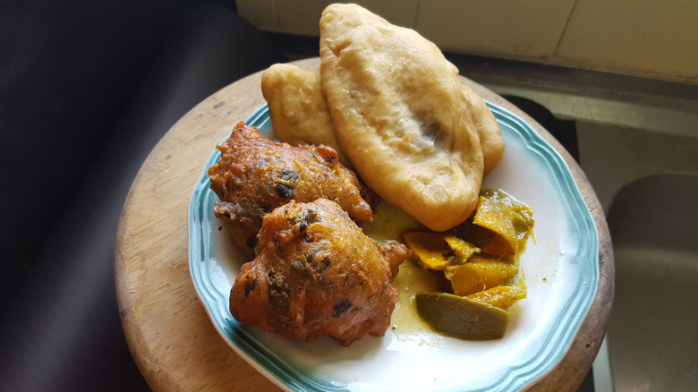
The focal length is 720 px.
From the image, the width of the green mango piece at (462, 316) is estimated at 21 mm.
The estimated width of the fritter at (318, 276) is 74 mm.
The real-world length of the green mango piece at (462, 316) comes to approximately 50 mm.
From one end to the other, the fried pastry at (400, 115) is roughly 146 mm.
